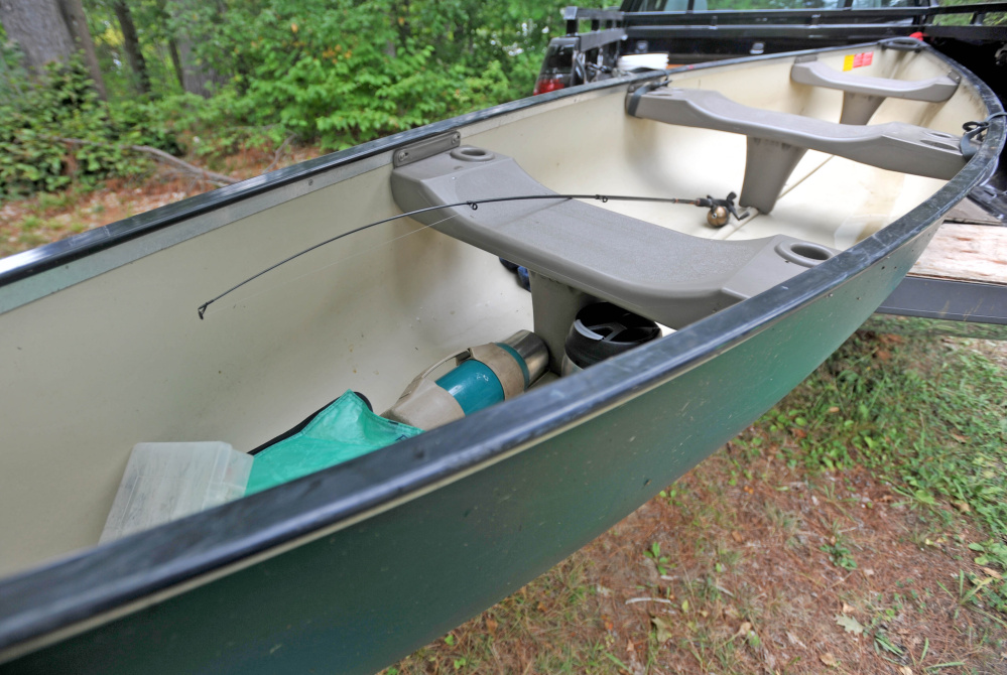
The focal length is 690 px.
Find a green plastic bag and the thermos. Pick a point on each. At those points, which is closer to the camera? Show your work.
Green plastic bag: pixel (326, 443), depth ≈ 107.7 cm
Thermos: pixel (473, 381), depth ≈ 126.9 cm
Comparison: 107.7 < 126.9
Closer: green plastic bag
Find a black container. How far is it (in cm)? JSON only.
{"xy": [604, 334], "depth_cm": 127.6}
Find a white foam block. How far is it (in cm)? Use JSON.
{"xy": [173, 484], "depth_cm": 99.9}
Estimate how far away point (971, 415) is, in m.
1.610
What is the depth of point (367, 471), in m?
0.626
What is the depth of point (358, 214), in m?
1.322
